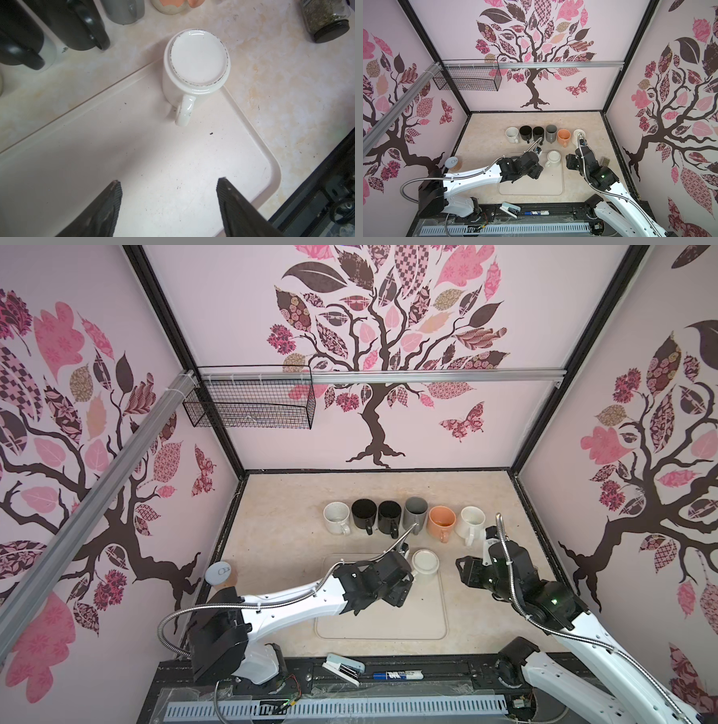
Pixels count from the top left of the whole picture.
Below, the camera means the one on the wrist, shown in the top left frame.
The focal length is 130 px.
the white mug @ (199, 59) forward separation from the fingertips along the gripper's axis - 10.3 cm
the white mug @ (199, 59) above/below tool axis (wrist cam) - up by 7.0 cm
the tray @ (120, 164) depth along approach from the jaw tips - 8.8 cm
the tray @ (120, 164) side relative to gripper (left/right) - left
